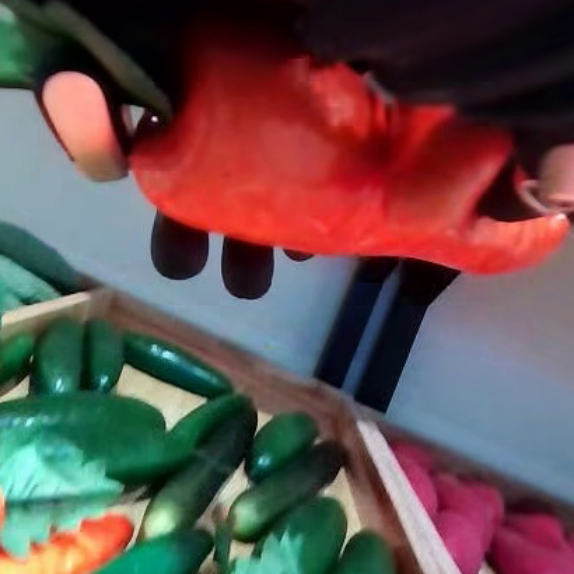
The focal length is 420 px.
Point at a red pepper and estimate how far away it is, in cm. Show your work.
Position in the image: (317, 168)
Opposite edges: (178, 113), (553, 251)
Apparent size = sqrt((553 - 178)^2 + (251 - 113)^2) = 400 px
Physical size ≈ 9.9 cm
Depth = focal length * physical size / apparent size = 420 * 9.9 / 400 = 10.4 cm
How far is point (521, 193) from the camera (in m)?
0.09
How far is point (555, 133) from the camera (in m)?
0.07
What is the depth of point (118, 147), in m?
0.10
